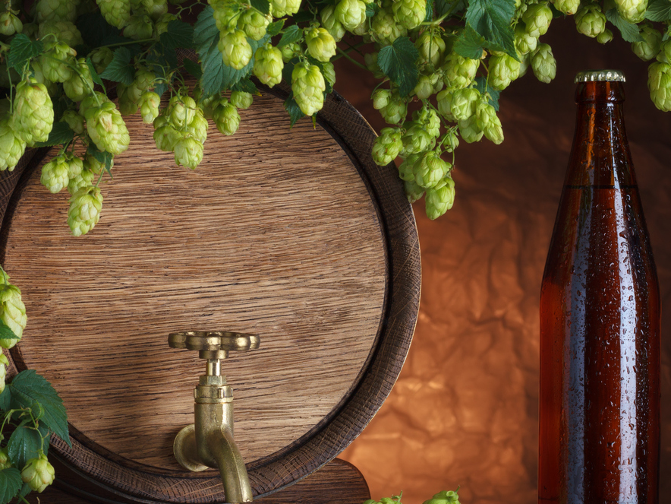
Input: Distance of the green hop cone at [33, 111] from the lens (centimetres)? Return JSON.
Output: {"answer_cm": 72.0}
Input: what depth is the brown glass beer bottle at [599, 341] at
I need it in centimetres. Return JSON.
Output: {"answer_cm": 84.9}
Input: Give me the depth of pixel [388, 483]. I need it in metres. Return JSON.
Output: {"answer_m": 1.077}
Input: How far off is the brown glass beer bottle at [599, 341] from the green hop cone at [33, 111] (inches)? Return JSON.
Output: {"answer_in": 13.5}
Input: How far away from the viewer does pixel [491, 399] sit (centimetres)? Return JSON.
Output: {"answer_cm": 108.4}
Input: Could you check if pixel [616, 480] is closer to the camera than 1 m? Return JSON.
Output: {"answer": true}
